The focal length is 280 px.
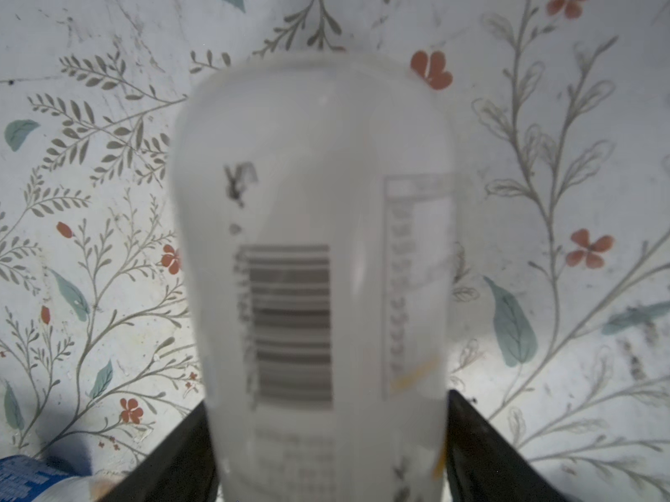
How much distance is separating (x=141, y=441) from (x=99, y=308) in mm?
74

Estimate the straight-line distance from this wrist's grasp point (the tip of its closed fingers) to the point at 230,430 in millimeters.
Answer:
34

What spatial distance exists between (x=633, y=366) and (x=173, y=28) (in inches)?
8.38

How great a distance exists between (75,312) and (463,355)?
19.5 centimetres

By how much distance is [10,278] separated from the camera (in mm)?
158

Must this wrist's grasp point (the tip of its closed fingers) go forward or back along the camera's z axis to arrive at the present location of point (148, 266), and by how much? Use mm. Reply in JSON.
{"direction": "forward", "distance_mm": 41}

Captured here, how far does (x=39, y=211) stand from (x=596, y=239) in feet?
0.812

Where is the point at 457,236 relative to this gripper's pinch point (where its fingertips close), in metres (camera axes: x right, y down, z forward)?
(0.045, -0.054, 0.009)

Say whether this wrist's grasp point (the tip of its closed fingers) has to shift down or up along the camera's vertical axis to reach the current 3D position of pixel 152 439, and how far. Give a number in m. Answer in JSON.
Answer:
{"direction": "down", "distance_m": 0.048}

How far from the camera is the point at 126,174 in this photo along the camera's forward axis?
13.0cm

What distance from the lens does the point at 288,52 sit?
0.347 ft

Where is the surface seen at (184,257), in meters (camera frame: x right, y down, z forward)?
(-0.067, 0.003, 0.126)

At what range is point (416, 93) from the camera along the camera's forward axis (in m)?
0.099

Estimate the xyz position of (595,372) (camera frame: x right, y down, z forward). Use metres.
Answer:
(0.096, 0.042, 0.104)

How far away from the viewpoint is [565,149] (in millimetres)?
93

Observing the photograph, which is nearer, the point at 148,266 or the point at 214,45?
the point at 214,45

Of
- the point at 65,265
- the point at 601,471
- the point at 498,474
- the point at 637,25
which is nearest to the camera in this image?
the point at 498,474

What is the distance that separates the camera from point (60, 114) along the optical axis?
0.132 m

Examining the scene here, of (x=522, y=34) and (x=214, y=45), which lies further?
(x=214, y=45)

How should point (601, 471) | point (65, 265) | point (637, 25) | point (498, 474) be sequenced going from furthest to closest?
point (65, 265), point (601, 471), point (637, 25), point (498, 474)

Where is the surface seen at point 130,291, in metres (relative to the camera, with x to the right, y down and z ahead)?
(-0.103, 0.019, 0.142)

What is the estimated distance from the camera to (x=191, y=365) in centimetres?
14.3

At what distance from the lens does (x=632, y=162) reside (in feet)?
0.295

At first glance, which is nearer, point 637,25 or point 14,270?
point 637,25

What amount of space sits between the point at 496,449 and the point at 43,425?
24.8 centimetres

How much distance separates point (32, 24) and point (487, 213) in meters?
0.211

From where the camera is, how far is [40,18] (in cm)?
12.5
